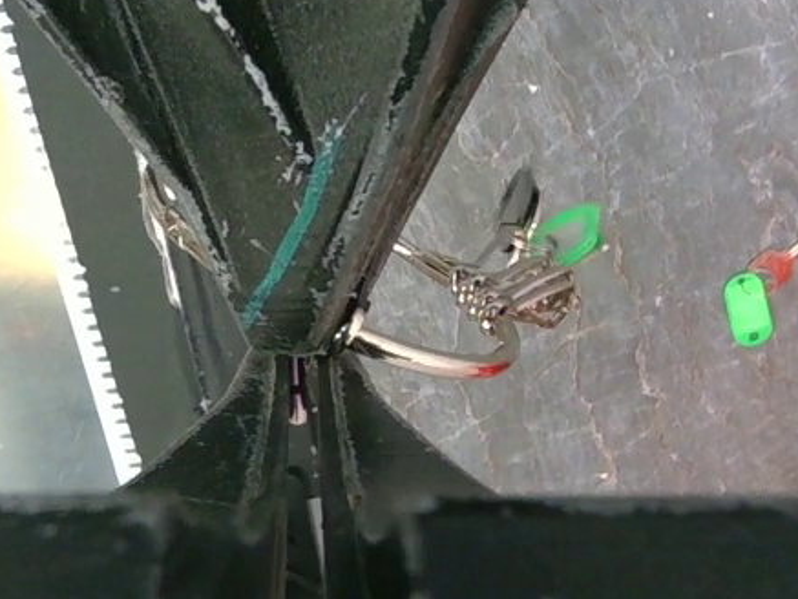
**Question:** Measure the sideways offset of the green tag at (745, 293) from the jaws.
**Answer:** Right 0.253 m.

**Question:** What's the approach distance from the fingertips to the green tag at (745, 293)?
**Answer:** 0.186 m.

